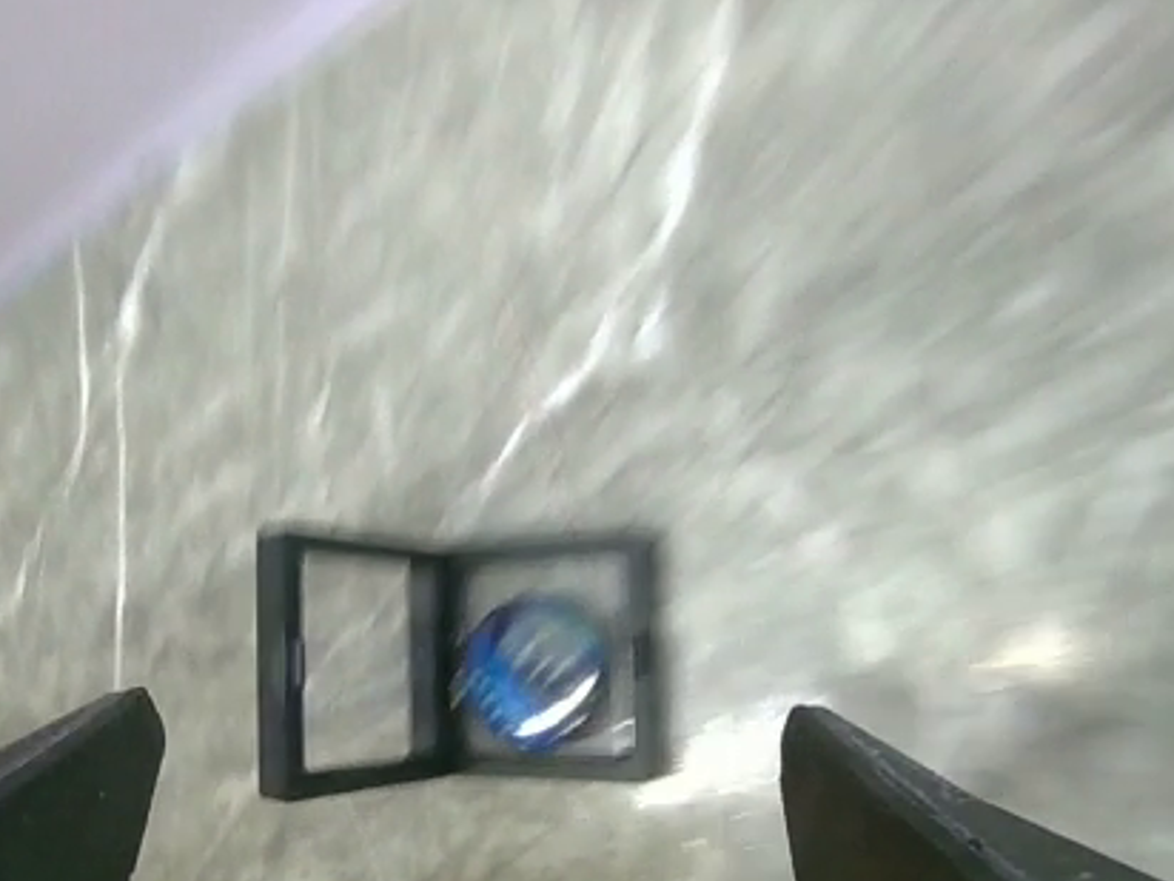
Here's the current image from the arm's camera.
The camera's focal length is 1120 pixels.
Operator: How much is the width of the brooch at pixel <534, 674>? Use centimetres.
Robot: 4.5 centimetres
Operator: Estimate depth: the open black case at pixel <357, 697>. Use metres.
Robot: 0.365 metres
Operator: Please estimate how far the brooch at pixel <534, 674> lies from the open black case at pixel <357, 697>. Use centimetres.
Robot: 7.4 centimetres
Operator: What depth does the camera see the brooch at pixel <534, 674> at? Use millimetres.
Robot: 319 millimetres
